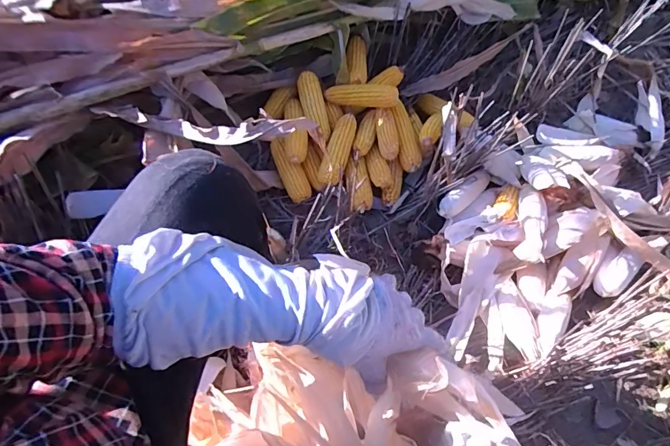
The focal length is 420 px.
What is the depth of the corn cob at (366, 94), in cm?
93.2
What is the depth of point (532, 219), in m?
0.860
